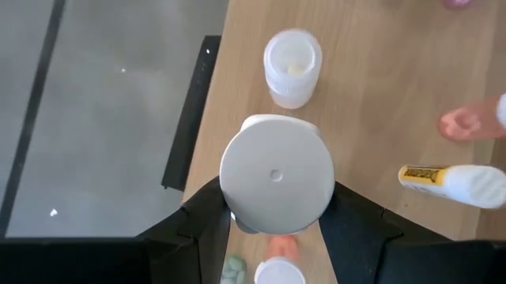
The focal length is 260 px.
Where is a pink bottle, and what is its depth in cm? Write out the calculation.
Pixel: (473, 122)
Edge pixels: (471, 105), (476, 139)
Span in pixels = √((476 − 471)² + (139 − 105)²) = 34 px
True span ≈ 2.1 cm
Distance from the camera = focal length × true span / span in pixels = 260 × 2.1 / 34 = 16.1 cm
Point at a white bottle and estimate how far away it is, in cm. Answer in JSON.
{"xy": [470, 184], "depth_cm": 10.9}
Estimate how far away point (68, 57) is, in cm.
134.9
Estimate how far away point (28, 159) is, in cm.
135.1
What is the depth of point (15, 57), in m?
1.394
